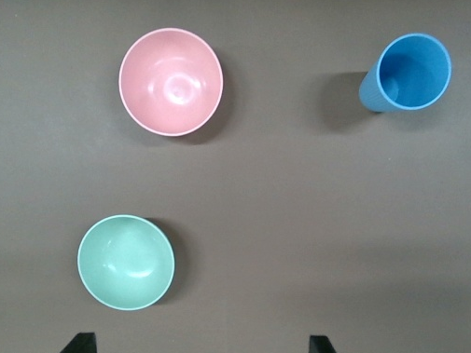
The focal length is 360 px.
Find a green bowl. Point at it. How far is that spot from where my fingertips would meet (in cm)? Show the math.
Where the fingertips would meet: pixel (206, 343), depth ≈ 16.4 cm
Green bowl: pixel (125, 252), depth ≈ 53.9 cm
Forward = object depth - fingertip depth = 53.9 - 16.4 = 37.5 cm
Right of the fingertips ≈ -14.5 cm
Down from the fingertips ≈ 0.2 cm
Straight-line distance = √(forward² + right² + down²) = √(37.5² + (-14.5)² + 0.2²) = 40.2 cm
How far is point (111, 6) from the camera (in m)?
0.508
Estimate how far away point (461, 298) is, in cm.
53.8
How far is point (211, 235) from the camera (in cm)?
54.2
